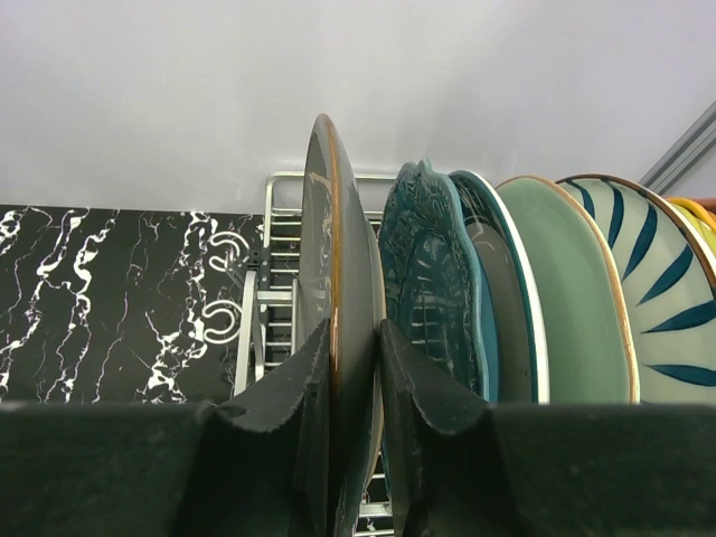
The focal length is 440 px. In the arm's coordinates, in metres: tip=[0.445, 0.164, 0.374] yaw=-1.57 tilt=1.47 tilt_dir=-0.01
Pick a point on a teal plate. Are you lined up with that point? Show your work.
Teal plate: pixel (436, 251)
Going straight down, the gripper lands at: (357, 330)
Error right in the picture: about 0.043 m
Error up in the picture: about 0.064 m
Picture right, in the arm's axes = (cos(yaw), sin(yaw)) = (cos(-1.57), sin(-1.57)) = (0.001, -1.000)
Picture up, in the arm's axes = (-sin(yaw), cos(yaw)) = (1.000, 0.001)
Move = error right * picture right + error up * picture up = 0.043 * (0.001, -1.000) + 0.064 * (1.000, 0.001) = (0.064, -0.043) m
Goal = tip + move = (0.445, 0.164) + (0.064, -0.043) = (0.509, 0.121) m
Length of the move = sqrt(0.064^2 + (-0.043)^2) = 0.077 m
Lined up (within 0.02 m)? 0.077 >= 0.02, so no
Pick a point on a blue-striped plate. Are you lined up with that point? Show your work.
Blue-striped plate: pixel (665, 262)
Going straight down, the gripper lands at: (357, 330)
Error right in the picture: about 0.139 m
Error up in the picture: about 0.045 m
Picture right, in the arm's axes = (cos(yaw), sin(yaw)) = (cos(-1.57), sin(-1.57)) = (0.001, -1.000)
Picture up, in the arm's axes = (-sin(yaw), cos(yaw)) = (1.000, 0.001)
Move = error right * picture right + error up * picture up = 0.139 * (0.001, -1.000) + 0.045 * (1.000, 0.001) = (0.045, -0.139) m
Goal = tip + move = (0.445, 0.164) + (0.045, -0.139) = (0.490, 0.025) m
Length of the move = sqrt(0.045^2 + (-0.139)^2) = 0.146 m
Lined up (within 0.02 m)? 0.146 >= 0.02, so no
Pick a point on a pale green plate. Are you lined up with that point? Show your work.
Pale green plate: pixel (593, 360)
Going straight down, the gripper lands at: (357, 330)
Error right in the picture: about 0.095 m
Error up in the picture: about 0.000 m
Picture right, in the arm's axes = (cos(yaw), sin(yaw)) = (cos(-1.57), sin(-1.57)) = (0.001, -1.000)
Picture up, in the arm's axes = (-sin(yaw), cos(yaw)) = (1.000, 0.001)
Move = error right * picture right + error up * picture up = 0.095 * (0.001, -1.000) + 0.000 * (1.000, 0.001) = (0.000, -0.095) m
Goal = tip + move = (0.445, 0.164) + (0.000, -0.095) = (0.445, 0.069) m
Length of the move = sqrt(0.000^2 + (-0.095)^2) = 0.095 m
Lined up (within 0.02 m)? 0.095 >= 0.02, so no
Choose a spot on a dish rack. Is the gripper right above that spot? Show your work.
Dish rack: pixel (274, 274)
Going straight down, the gripper lands at: (357, 330)
Error right in the picture: about -0.068 m
Error up in the picture: about 0.225 m
Picture right, in the arm's axes = (cos(yaw), sin(yaw)) = (cos(-1.57), sin(-1.57)) = (0.001, -1.000)
Picture up, in the arm's axes = (-sin(yaw), cos(yaw)) = (1.000, 0.001)
Move = error right * picture right + error up * picture up = -0.068 * (0.001, -1.000) + 0.225 * (1.000, 0.001) = (0.225, 0.068) m
Goal = tip + move = (0.445, 0.164) + (0.225, 0.068) = (0.670, 0.232) m
Length of the move = sqrt(0.225^2 + 0.068^2) = 0.235 m
Lined up (within 0.02 m)? 0.235 >= 0.02, so no
